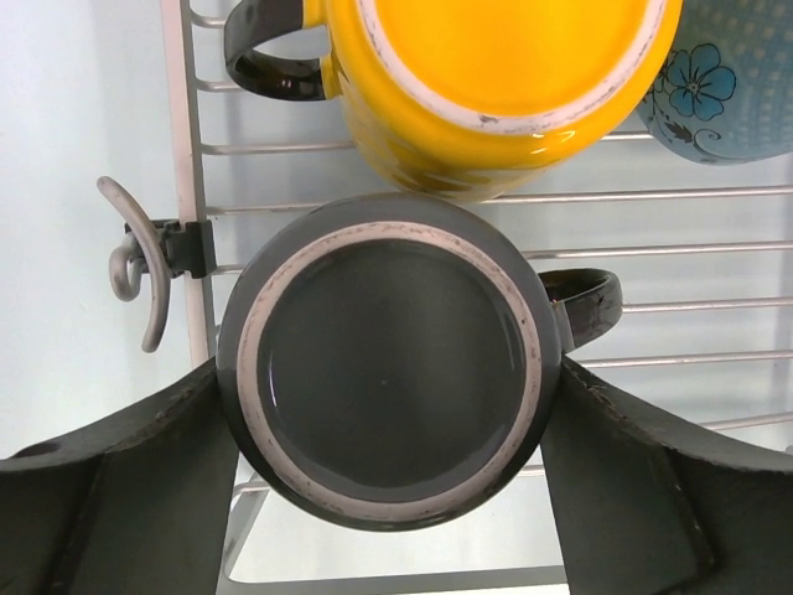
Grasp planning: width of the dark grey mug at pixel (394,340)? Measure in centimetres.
8.1
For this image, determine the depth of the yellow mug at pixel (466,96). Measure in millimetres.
107
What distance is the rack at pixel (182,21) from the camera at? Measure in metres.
0.163
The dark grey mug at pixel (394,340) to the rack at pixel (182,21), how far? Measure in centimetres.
13.6
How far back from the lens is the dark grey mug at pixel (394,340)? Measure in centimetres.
11.4
